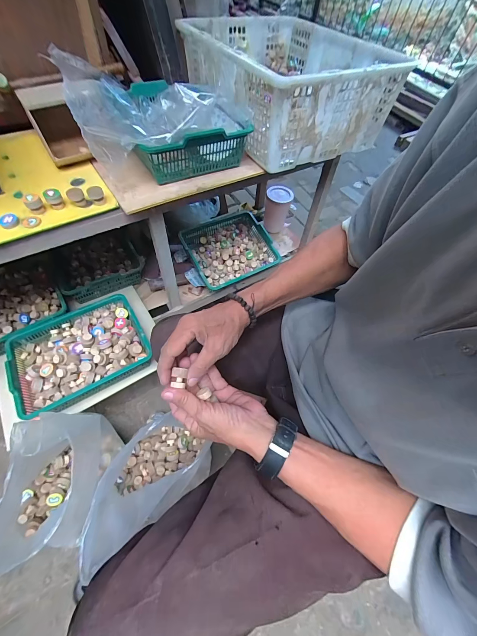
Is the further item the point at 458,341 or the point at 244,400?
the point at 244,400

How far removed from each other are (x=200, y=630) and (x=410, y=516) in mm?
227

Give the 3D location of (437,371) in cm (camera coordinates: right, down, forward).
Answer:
(16.2, 4.3, 21.5)

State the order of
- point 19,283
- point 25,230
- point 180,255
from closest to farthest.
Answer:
point 25,230 → point 19,283 → point 180,255

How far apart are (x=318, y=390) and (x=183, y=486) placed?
0.819 ft

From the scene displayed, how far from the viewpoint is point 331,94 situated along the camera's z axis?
1.634ft

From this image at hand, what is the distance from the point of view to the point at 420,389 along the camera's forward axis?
230mm

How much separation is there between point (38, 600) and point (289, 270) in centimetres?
93.6

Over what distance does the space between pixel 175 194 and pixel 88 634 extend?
1.959 feet

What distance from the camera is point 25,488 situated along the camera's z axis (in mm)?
609

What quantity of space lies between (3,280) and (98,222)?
1.568ft

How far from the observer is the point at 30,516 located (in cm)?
59.5

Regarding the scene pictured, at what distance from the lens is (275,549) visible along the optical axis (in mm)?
279

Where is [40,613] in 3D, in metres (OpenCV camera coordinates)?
(-0.453, 0.677, 0.606)

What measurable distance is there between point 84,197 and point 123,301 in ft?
0.977

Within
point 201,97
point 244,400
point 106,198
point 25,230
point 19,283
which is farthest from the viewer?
point 19,283

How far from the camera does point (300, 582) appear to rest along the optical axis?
279 millimetres

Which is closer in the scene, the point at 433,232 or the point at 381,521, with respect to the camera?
the point at 433,232

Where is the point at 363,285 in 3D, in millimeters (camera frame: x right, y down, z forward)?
(148, -38, 312)

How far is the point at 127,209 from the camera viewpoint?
485mm

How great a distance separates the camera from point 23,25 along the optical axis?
0.520 m

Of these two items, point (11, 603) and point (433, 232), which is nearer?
point (433, 232)

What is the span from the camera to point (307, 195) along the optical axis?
1581mm
